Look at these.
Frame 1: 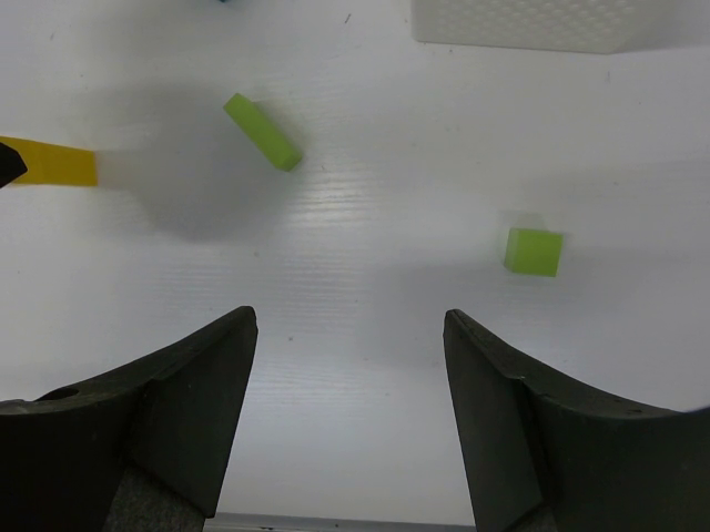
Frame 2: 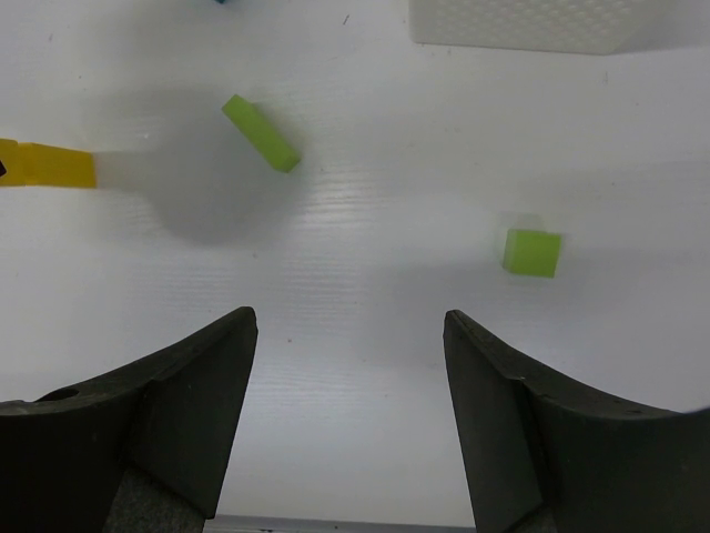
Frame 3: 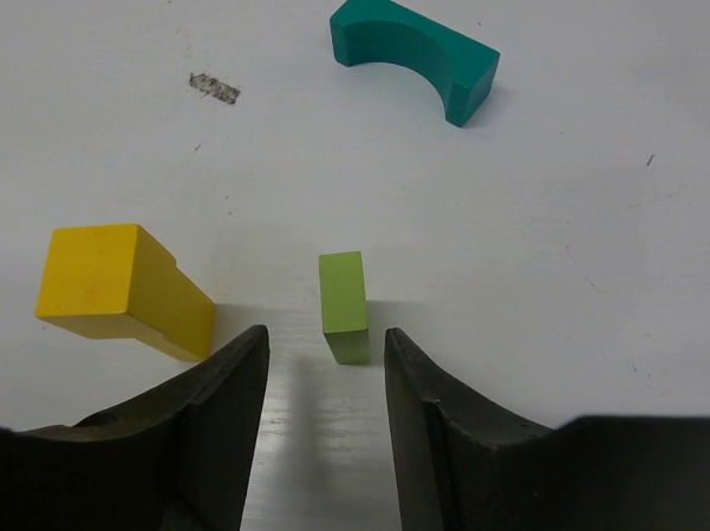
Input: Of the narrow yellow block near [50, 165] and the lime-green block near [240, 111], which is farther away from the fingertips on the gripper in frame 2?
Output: the narrow yellow block
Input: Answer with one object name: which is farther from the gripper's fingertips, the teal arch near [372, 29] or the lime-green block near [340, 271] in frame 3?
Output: the teal arch
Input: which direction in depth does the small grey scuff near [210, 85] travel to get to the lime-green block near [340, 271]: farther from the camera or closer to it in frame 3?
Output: closer
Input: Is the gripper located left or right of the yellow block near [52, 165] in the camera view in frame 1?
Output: right
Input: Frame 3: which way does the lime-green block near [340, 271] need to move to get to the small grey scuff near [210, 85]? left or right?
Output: left
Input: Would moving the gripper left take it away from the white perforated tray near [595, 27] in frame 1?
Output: yes
